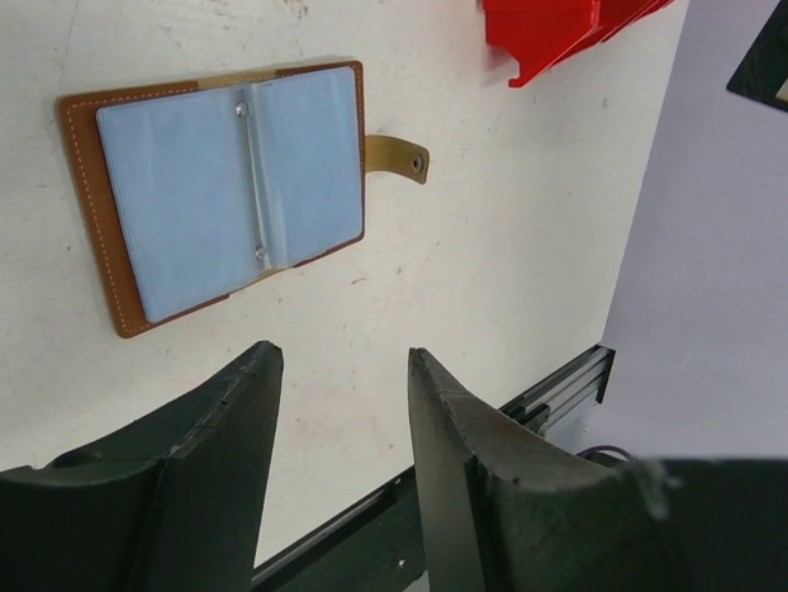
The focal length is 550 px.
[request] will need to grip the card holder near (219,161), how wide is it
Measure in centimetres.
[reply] 10.0
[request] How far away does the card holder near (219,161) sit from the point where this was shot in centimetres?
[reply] 25.3
